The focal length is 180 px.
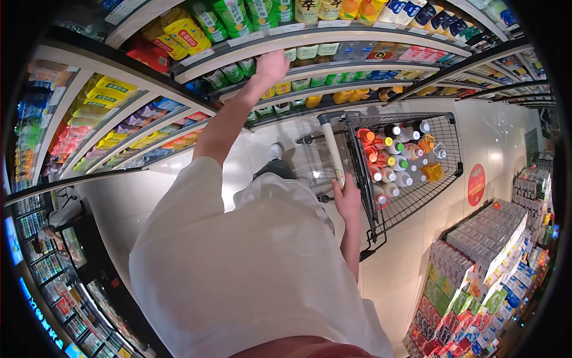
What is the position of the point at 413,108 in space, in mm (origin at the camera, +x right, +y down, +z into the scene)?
(1197, -668, 1308)

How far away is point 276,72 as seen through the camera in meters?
0.433

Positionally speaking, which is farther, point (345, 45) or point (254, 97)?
point (345, 45)

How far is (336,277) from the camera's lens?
0.906ft

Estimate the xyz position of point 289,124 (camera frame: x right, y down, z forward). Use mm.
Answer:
(35, -439, 1403)

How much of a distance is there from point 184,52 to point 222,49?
11.0 cm

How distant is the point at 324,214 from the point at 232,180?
1118 millimetres

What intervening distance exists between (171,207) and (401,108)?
5.763 ft

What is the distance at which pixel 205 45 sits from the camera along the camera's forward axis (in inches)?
13.64

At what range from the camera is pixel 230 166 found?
1.474 meters

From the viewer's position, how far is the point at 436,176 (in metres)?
0.692

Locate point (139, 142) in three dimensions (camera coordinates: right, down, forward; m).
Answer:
(-0.875, -0.228, 0.833)

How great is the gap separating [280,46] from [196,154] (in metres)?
0.350

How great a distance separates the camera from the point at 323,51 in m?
0.510

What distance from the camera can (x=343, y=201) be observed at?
0.495 metres

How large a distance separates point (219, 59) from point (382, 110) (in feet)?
4.537

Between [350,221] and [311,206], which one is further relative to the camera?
[311,206]

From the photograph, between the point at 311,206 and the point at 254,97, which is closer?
the point at 254,97

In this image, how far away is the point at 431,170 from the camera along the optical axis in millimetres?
710

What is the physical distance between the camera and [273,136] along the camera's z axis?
143.2cm

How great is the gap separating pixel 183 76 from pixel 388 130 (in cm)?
88.2
